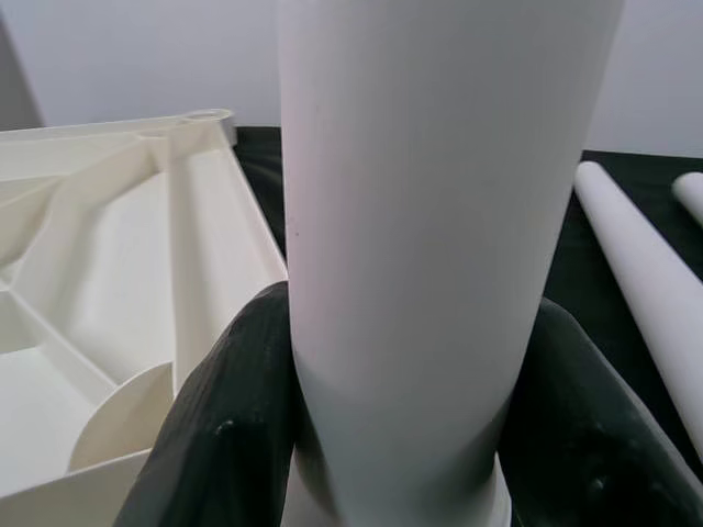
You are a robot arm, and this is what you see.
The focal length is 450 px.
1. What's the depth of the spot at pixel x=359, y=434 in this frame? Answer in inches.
Roughly 2.4 inches
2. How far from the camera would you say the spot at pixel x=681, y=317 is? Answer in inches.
Roughly 7.8 inches
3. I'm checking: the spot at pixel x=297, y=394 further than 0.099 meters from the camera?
No
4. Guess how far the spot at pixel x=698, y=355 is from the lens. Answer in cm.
Roughly 17.6 centimeters
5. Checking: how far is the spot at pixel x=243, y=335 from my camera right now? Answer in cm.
Roughly 6.6 centimeters
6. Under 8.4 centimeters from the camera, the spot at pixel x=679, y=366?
No
